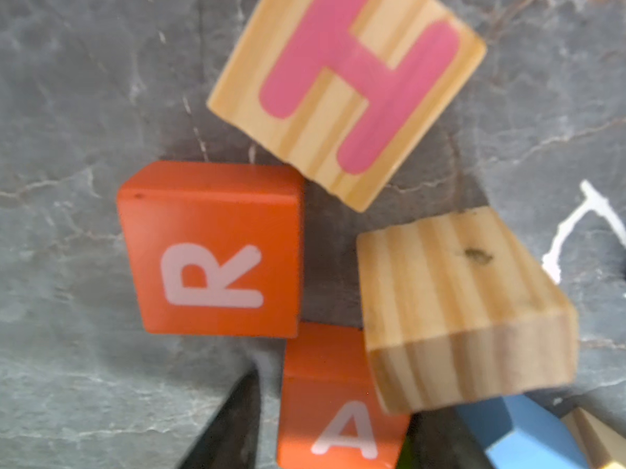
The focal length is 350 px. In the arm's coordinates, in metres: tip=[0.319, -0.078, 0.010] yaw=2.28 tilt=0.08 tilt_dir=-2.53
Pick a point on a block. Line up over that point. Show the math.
Block: pixel (344, 437)
Going straight down, the gripper lands at: (334, 396)
Gap right in the picture ~ 0.002 m
Gap up in the picture ~ 0.004 m
Picture right, in the arm's axes = (cos(yaw), sin(yaw)) = (cos(2.28), sin(2.28)) = (-0.651, 0.759)
Picture up, in the arm's axes = (-sin(yaw), cos(yaw)) = (-0.759, -0.651)
Move = gap right * picture right + gap up * picture up = 0.002 * (-0.651, 0.759) + 0.004 * (-0.759, -0.651) = (-0.004, -0.001) m
New position = tip + move = (0.319, -0.078) + (-0.004, -0.001) = (0.315, -0.079) m
Length of the move = sqrt((-0.004)**2 + (-0.001)**2) = 0.004 m
Lined up before moving (within 0.02 m)? 0.004 < 0.02, so yes
